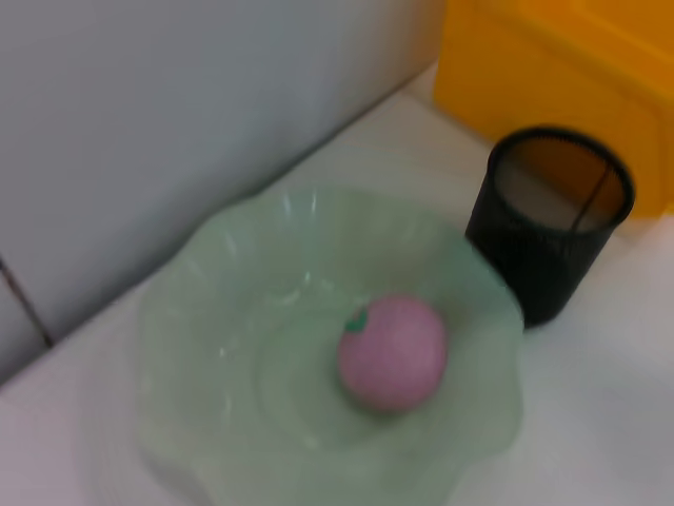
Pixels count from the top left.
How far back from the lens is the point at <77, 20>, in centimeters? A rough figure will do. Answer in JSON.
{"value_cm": 31}
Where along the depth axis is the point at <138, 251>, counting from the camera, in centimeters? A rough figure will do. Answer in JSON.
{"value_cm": 44}
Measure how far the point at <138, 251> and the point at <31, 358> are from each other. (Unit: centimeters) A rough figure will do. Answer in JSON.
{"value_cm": 10}
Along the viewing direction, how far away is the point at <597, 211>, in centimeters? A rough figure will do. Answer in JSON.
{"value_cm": 40}
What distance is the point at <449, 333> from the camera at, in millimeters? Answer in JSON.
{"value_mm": 401}
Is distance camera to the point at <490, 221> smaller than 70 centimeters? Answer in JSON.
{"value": true}
